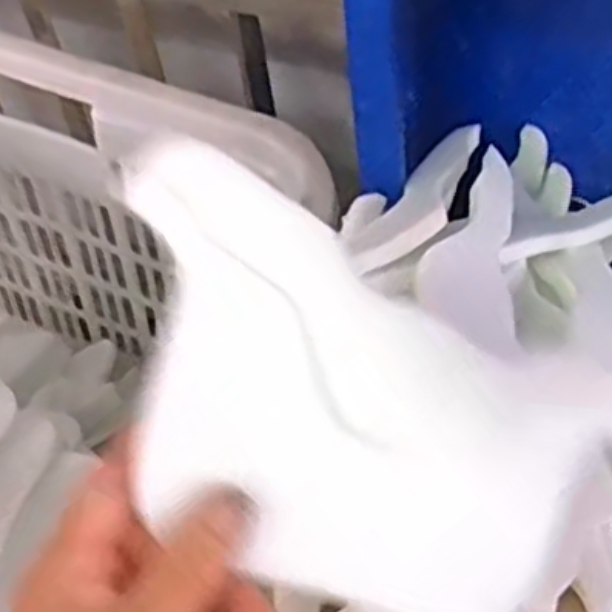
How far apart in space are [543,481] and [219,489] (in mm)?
160

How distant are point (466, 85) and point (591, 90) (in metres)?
0.08

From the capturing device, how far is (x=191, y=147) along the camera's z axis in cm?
33.0

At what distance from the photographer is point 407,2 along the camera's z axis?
649mm

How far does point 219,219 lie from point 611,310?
0.33 metres

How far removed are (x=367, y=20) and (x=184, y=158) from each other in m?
0.25

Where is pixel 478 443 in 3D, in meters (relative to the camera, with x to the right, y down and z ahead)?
(0.072, 0.057, 0.387)

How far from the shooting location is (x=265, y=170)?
0.73m

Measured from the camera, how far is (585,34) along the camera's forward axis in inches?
24.81

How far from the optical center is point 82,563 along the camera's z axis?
32.7 centimetres

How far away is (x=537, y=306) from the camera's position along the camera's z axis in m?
0.62

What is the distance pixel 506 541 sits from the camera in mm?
393

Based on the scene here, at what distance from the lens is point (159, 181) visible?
0.33m

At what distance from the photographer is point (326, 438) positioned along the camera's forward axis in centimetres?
36.0

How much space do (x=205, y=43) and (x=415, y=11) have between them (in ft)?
1.04

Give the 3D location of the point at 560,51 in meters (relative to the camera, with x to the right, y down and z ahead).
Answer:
(0.171, -0.168, 0.648)

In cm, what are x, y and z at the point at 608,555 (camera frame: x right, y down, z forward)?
(17.8, 14.7, 53.8)
